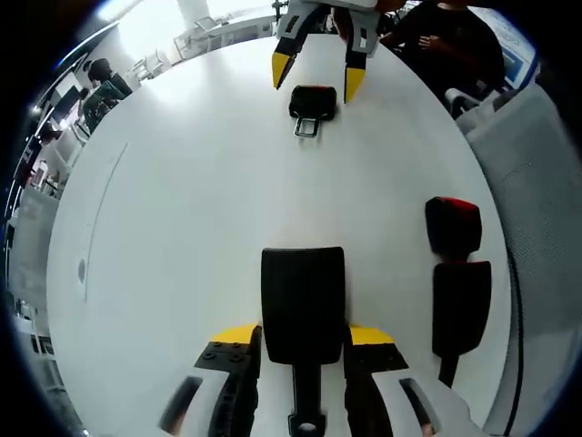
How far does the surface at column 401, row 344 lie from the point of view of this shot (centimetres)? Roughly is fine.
11 centimetres.
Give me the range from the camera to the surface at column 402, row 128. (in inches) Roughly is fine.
7 inches.
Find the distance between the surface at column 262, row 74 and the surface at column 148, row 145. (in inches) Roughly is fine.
8 inches.
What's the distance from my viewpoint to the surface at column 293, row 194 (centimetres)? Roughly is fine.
16 centimetres.
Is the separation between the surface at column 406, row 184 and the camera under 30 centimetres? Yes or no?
Yes.
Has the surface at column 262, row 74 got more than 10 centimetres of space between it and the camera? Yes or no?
Yes.
